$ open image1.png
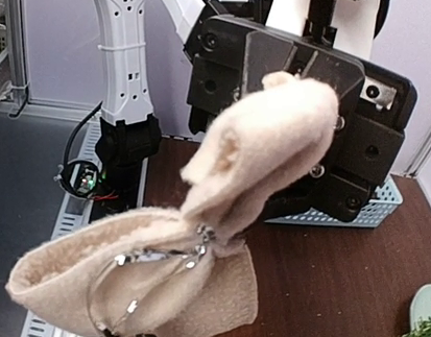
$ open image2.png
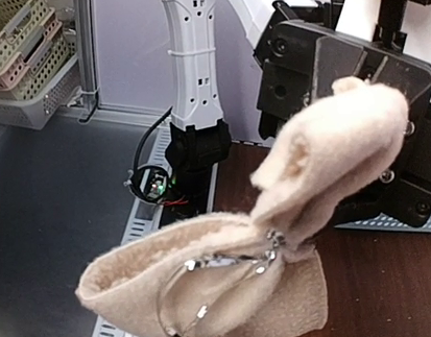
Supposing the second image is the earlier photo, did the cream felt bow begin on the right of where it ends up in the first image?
Yes.
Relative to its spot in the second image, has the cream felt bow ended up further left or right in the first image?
Left.
